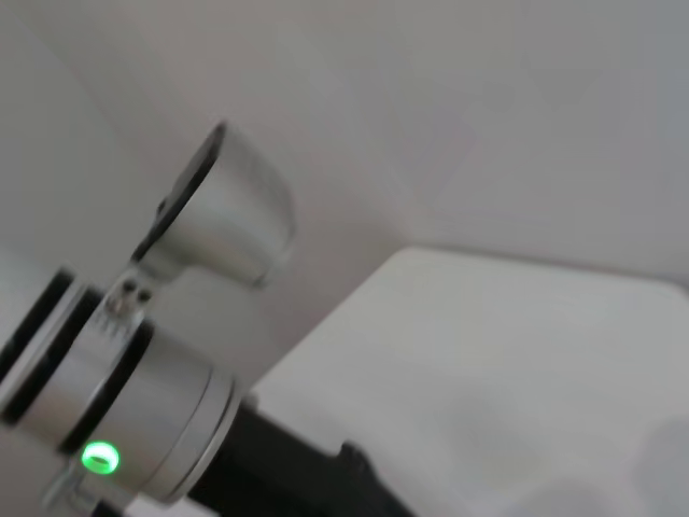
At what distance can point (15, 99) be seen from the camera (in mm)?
1005

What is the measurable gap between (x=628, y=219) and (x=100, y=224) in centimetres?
86.8

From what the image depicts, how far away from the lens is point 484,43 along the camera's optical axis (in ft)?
1.58

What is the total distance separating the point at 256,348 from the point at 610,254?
2.860 ft

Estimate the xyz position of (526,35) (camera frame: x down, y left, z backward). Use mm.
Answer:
(-155, -120, -451)

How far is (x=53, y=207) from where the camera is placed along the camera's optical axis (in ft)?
3.47

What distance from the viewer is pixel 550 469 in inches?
17.94

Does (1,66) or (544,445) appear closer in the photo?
(544,445)

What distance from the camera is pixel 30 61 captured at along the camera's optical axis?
1.01 meters

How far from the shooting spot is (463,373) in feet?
1.95

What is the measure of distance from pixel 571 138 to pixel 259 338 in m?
0.90

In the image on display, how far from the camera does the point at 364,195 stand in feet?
2.55

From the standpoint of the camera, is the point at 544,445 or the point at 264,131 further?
the point at 264,131

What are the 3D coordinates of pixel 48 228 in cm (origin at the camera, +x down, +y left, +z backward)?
(-5.0, 48.7, -105.9)

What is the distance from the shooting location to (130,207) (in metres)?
1.12

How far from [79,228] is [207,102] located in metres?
0.36

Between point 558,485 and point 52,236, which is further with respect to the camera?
point 52,236

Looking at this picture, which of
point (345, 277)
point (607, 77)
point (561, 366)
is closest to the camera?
point (607, 77)

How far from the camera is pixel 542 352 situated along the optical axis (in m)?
0.56

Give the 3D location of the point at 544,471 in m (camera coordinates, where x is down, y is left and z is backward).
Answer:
(0.147, -0.134, -0.457)

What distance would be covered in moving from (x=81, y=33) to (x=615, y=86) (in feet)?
2.85

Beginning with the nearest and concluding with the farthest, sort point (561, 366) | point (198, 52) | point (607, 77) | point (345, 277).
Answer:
point (607, 77) → point (561, 366) → point (198, 52) → point (345, 277)

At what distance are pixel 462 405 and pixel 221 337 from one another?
0.77 metres
